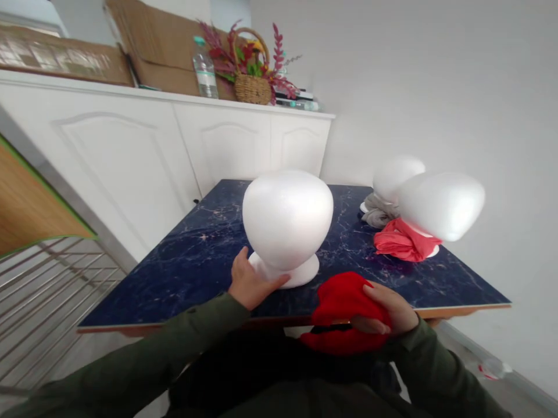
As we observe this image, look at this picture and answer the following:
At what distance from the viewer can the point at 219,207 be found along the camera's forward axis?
70.1 cm

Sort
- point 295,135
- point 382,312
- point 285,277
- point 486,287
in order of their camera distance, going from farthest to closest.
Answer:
1. point 295,135
2. point 486,287
3. point 285,277
4. point 382,312

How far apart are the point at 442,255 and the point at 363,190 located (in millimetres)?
565

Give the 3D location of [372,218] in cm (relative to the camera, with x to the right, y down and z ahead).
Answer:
(31.8, 4.2, 58.1)

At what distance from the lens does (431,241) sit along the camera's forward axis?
401 mm

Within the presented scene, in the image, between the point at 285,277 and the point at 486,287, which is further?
the point at 486,287

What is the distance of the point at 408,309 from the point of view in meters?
0.19

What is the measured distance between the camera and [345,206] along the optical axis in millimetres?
729

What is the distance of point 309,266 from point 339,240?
0.17 metres

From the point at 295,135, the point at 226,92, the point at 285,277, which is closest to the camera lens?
the point at 285,277

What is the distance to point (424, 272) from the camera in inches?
15.97

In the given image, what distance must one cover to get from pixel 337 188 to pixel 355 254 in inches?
21.39

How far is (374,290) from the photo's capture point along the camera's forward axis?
0.19 metres

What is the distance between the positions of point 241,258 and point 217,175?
2.517 ft

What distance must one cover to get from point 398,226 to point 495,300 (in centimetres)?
28.8

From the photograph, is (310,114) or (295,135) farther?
(295,135)

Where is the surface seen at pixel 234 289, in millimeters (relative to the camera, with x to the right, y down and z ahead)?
(-69, 171, 300)

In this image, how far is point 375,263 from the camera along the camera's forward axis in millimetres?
433

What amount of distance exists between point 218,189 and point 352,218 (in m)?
0.60

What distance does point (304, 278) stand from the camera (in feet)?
1.21

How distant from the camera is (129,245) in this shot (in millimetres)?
1078

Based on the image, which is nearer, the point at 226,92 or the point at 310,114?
the point at 226,92

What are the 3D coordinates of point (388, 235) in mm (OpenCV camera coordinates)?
(293, 95, 448)
